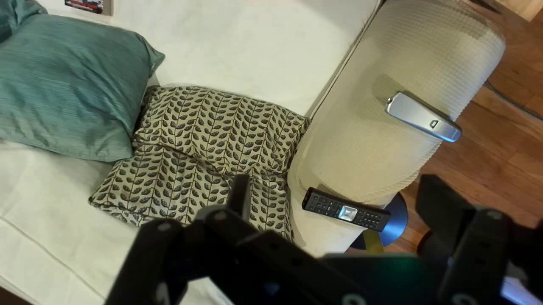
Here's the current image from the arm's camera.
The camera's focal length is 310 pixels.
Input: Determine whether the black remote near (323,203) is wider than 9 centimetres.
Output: Nope
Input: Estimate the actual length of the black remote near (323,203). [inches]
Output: Looks like 7.6 inches.
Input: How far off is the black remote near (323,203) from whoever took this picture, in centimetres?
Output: 64.9 centimetres, roughly.
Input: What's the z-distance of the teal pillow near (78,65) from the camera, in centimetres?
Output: It's 71.6 centimetres away.
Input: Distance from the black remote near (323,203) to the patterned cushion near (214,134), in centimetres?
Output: Roughly 30.0 centimetres.
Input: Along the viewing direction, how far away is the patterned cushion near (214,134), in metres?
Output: It's roughly 0.736 metres from the lens.
